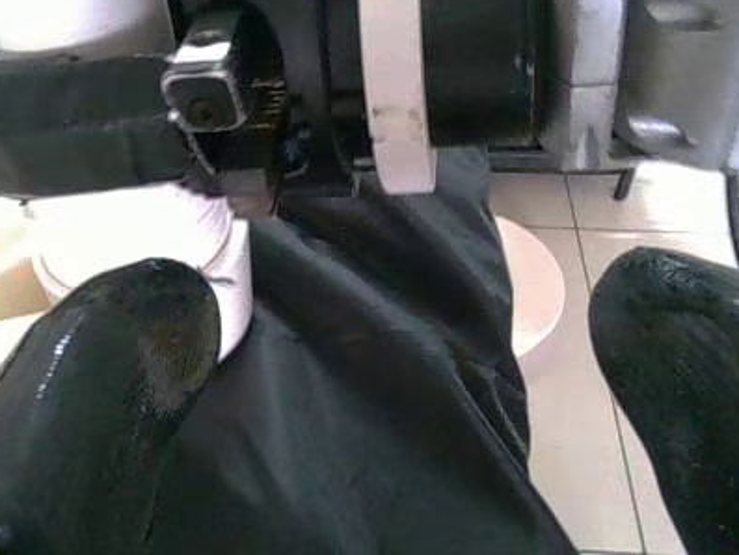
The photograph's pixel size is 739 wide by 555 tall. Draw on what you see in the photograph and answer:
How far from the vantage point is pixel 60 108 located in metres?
0.119

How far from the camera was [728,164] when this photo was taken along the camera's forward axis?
0.400ft

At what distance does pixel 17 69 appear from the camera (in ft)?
0.397

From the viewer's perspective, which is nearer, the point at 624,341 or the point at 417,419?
the point at 624,341

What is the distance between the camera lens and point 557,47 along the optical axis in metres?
0.121

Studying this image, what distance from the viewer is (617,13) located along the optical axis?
112mm

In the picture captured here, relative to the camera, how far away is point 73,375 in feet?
0.225

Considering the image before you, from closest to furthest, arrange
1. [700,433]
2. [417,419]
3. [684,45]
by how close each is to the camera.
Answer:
[700,433], [684,45], [417,419]

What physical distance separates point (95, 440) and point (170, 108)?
0.064 metres

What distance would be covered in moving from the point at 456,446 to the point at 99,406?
0.514 feet

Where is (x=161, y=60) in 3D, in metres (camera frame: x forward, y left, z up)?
(0.117, 0.033, 0.034)

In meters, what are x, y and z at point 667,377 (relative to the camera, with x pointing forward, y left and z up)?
(0.083, -0.032, -0.011)

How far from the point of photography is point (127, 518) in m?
0.070

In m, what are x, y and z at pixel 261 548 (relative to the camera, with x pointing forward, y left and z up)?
(0.189, 0.027, -0.067)

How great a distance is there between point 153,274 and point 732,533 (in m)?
0.066

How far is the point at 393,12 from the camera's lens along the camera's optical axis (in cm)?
11.7

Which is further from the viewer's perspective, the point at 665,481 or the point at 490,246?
the point at 490,246

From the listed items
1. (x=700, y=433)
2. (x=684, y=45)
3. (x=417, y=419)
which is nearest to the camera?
(x=700, y=433)

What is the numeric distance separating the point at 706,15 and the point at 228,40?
6.9cm

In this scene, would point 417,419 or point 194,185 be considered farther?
point 417,419

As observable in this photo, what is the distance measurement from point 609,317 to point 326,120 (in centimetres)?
5.9

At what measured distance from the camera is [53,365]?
69 mm

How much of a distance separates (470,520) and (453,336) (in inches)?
2.52
